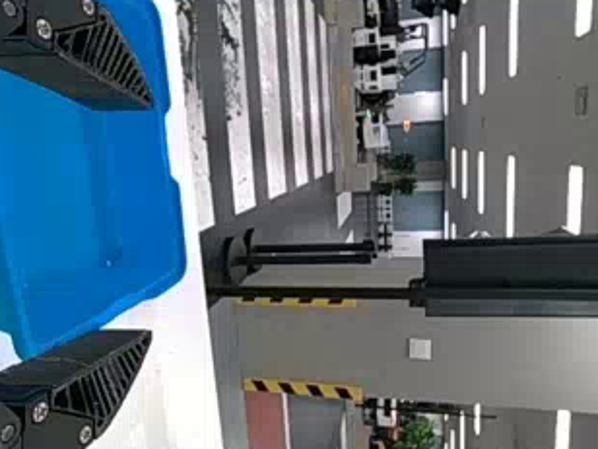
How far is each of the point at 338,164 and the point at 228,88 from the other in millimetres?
4468

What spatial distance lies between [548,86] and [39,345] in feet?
17.725

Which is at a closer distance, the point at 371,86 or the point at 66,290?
the point at 66,290

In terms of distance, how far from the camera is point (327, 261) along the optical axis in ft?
8.452

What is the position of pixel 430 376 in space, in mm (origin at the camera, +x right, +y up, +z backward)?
(786, -909, -2516)

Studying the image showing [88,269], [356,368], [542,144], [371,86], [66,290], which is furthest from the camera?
[371,86]

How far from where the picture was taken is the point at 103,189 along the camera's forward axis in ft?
1.574

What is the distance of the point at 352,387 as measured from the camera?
2.654 meters

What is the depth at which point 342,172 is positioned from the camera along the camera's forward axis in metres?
7.052

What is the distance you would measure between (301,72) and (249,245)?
2526 millimetres

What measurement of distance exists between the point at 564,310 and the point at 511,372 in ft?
2.886

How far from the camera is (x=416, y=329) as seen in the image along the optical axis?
2.485 meters

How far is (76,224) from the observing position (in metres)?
0.441

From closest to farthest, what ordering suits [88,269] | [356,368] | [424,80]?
[88,269] < [356,368] < [424,80]

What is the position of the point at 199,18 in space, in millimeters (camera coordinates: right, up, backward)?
(-555, 1147, -2315)

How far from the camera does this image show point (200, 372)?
0.702m

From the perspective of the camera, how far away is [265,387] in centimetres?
281.1

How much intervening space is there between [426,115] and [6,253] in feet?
38.207

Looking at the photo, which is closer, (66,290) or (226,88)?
(66,290)

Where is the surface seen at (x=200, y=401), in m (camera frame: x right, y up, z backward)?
(-0.163, -0.294, -0.700)

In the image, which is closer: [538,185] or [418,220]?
[538,185]

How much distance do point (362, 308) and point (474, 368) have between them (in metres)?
0.733

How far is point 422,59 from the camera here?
1023.6 cm
